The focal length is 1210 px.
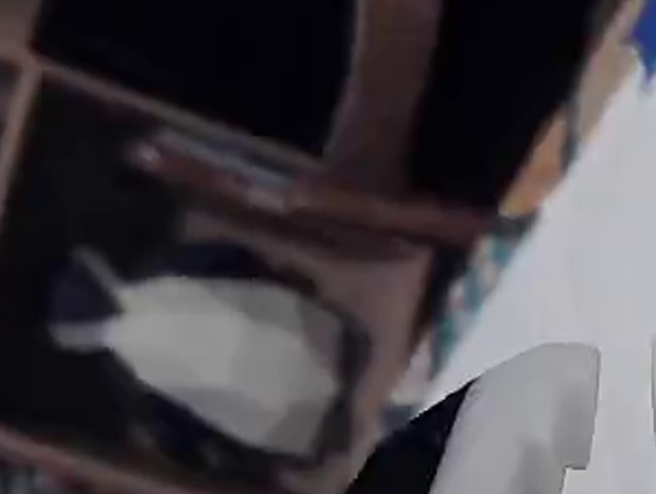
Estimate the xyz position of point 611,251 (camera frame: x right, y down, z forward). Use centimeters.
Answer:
(12.2, 0.2, 51.0)

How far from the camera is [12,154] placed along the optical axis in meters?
1.203

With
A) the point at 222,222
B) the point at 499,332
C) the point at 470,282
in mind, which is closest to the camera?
the point at 499,332

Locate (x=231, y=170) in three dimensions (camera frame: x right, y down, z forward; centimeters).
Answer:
(-10.0, -7.7, 123.0)

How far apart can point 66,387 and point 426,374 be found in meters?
0.767

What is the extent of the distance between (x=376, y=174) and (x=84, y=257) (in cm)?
64.2

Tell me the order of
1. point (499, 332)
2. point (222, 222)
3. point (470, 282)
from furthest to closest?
point (222, 222), point (470, 282), point (499, 332)

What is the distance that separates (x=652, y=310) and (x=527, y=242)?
139 millimetres

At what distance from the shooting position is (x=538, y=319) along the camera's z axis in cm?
56.2

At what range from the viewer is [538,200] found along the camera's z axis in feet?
1.959

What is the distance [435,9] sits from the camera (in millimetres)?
752

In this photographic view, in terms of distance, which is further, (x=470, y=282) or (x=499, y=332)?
(x=470, y=282)

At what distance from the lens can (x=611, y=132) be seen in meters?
0.539

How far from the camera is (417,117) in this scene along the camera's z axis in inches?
30.11

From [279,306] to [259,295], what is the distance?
27mm

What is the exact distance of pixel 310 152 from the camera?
1.260 metres

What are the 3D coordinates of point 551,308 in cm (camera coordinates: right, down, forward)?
(10.3, 2.8, 55.0)

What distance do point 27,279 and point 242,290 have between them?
0.253 m

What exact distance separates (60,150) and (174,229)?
0.553 feet

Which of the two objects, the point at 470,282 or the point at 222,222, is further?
the point at 222,222

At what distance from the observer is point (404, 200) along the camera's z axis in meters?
0.756

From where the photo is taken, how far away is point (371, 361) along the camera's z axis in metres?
1.366
